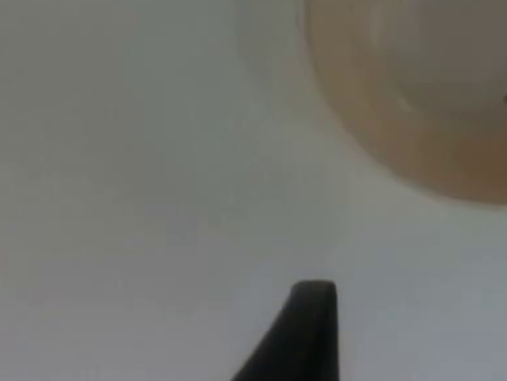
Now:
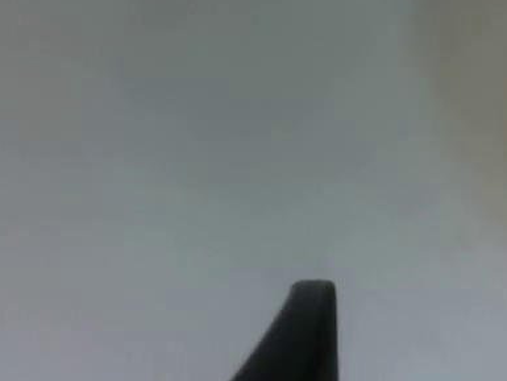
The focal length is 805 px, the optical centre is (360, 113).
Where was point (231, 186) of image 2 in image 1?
[181, 174]
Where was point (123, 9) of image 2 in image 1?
[90, 91]
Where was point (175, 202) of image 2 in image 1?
[151, 192]
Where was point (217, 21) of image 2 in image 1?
[146, 81]
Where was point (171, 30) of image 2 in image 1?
[121, 94]
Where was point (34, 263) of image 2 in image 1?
[77, 252]
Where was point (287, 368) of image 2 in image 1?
on the gripper
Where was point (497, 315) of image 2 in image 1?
[366, 204]
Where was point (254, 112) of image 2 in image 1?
[183, 127]
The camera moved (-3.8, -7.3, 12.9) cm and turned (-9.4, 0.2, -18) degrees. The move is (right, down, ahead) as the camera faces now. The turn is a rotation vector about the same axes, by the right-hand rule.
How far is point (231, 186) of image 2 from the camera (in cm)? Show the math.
In image 1: (181, 174)
Lens distortion: small
With the camera's turn undone = (181, 174) rotated by (9.4, -0.2, 18) degrees = (187, -16)
Parallax in y = -16 - 186 = -202 px
Pixels from centre = -16 - 113 = -129 px
Depth = (focal length * move down - pixels from centre * move ahead) / parallax = (805 * (-7.3) - (-129) * 12.9) / (-202) = (-5876.5 - (-1664.1)) / (-202) = -4212.4 / (-202) = 20.9 cm
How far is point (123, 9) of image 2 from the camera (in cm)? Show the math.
In image 1: (90, 91)
Lens distortion: small
With the camera's turn undone = (90, 91) rotated by (9.4, -0.2, 18) degrees = (121, -127)
Parallax in y = -127 - 9 = -136 px
Pixels from centre = -127 - 113 = -240 px
Depth = (focal length * move down - pixels from centre * move ahead) / parallax = (805 * (-7.3) - (-240) * 12.9) / (-136) = (-5876.5 - (-3096)) / (-136) = -2780.5 / (-136) = 20.4 cm
